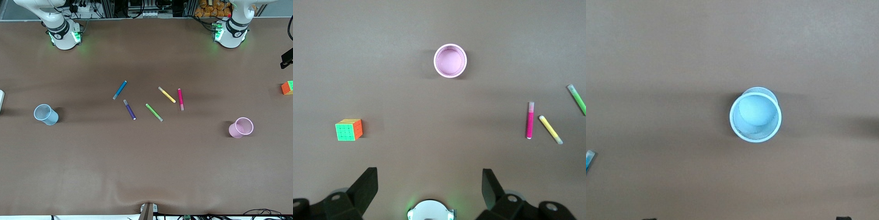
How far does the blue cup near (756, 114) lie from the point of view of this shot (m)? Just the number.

0.600

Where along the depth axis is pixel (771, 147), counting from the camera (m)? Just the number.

0.622

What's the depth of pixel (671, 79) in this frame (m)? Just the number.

0.621

